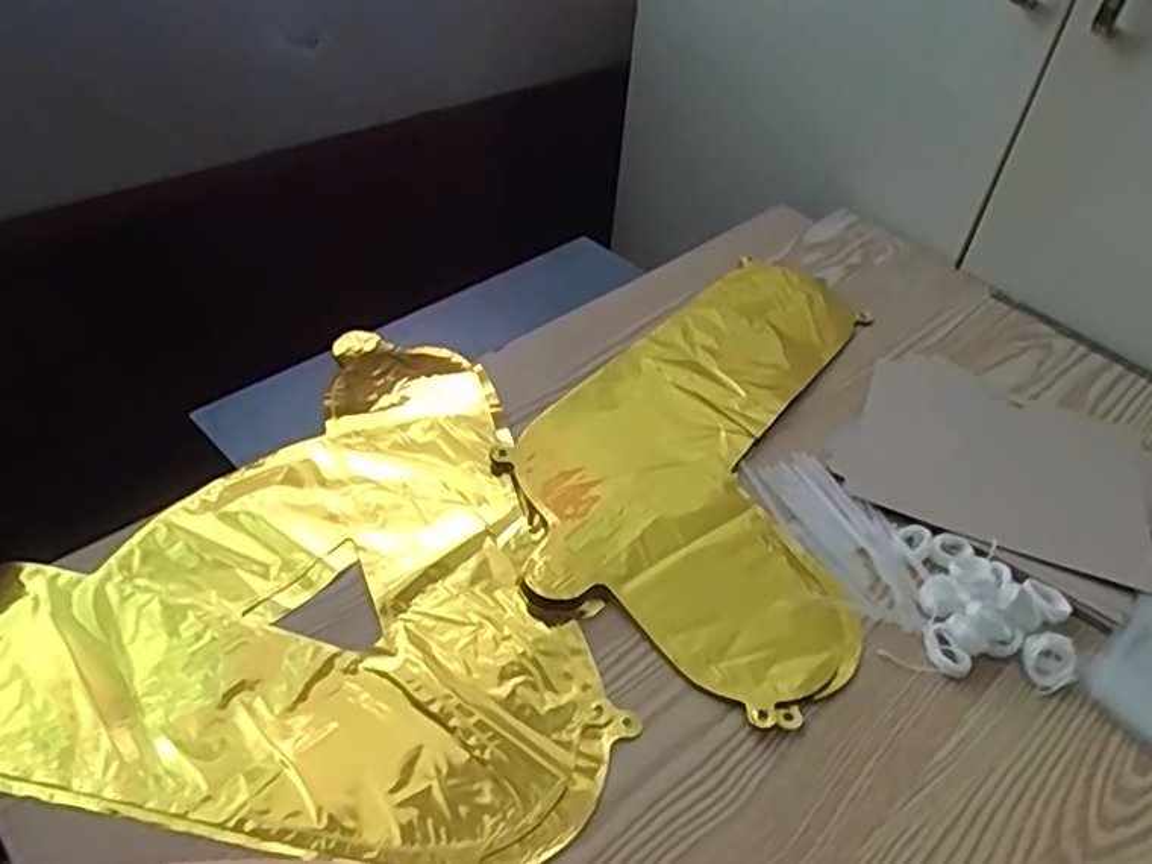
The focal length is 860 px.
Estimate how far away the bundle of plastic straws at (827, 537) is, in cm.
54.0
